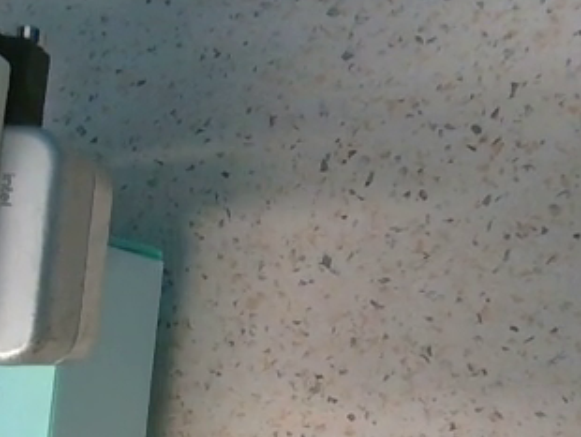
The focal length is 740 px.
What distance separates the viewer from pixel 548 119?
20.8 cm

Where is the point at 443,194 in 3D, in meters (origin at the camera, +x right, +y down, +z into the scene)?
(0.045, -0.007, 0.215)

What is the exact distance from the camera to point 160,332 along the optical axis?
240mm

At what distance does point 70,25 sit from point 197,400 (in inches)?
6.13

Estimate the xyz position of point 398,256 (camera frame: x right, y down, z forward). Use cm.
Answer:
(3.2, 1.1, 21.4)

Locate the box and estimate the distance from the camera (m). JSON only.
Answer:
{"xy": [104, 404], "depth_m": 0.212}

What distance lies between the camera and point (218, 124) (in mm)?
255

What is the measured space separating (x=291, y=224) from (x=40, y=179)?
0.367 ft

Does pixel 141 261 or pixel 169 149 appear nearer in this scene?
pixel 141 261

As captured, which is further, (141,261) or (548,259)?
(141,261)

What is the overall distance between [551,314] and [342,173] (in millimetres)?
77

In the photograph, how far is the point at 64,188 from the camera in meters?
0.134

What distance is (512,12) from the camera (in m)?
0.223

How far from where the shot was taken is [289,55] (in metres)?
0.251

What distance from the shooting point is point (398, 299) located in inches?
8.28

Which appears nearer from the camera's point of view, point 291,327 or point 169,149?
point 291,327

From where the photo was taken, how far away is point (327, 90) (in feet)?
0.792

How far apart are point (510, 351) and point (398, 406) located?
0.035m
